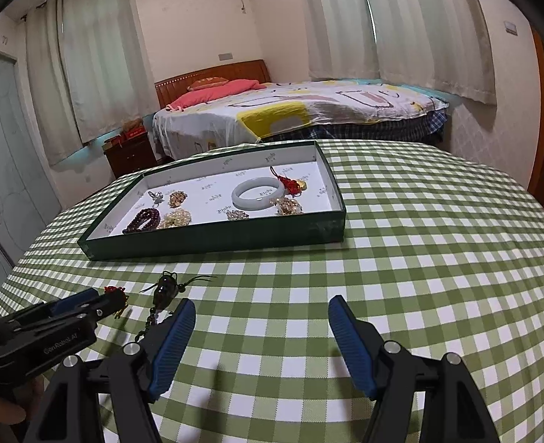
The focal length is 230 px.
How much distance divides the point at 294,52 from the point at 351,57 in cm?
87.6

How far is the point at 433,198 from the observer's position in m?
0.249

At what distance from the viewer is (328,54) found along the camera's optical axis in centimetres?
160.8

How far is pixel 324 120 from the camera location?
67.2cm

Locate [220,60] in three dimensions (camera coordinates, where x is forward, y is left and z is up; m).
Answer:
(2.236, 0.573, 1.949)

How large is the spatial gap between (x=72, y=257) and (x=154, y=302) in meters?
0.243

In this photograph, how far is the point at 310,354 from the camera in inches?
5.02

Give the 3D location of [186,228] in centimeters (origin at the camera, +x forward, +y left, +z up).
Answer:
(20.5, 7.9, -0.6)

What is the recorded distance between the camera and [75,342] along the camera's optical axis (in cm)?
8.5

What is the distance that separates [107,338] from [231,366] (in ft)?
0.406

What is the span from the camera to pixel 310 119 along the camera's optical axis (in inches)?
25.23

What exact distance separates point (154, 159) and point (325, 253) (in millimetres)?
2254

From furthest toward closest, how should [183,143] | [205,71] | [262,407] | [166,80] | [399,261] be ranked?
[205,71], [166,80], [183,143], [399,261], [262,407]

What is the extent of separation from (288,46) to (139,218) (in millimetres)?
2618

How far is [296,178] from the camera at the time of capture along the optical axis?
329 millimetres

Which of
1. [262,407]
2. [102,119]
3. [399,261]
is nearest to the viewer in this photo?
[262,407]

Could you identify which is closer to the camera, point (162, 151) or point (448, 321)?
point (448, 321)

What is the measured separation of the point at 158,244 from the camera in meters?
0.221

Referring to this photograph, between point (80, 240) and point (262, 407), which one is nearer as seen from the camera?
point (262, 407)

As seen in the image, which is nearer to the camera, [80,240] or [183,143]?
[80,240]

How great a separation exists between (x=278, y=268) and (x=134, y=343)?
0.141 meters

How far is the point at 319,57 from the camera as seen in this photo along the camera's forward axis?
1707 mm

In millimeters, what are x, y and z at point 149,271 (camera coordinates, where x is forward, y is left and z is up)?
(215, 129, -50)
